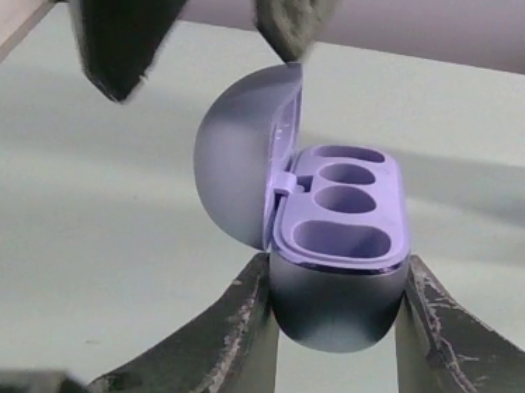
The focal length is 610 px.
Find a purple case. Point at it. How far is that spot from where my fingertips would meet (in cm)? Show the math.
Where the fingertips would meet: pixel (343, 267), depth ≈ 14.9 cm
Purple case: pixel (309, 202), depth ≈ 13.2 cm
Forward = object depth - fingertip depth = 13.2 - 14.9 = -1.7 cm
Right of the fingertips ≈ -0.7 cm
Down from the fingertips ≈ -1.6 cm
Distance = sqrt(forward^2 + right^2 + down^2) = sqrt((-1.7)^2 + (-0.7)^2 + (-1.6)^2) = 2.4 cm
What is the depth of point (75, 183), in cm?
56.6
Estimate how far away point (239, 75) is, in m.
0.72
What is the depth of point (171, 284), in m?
0.50
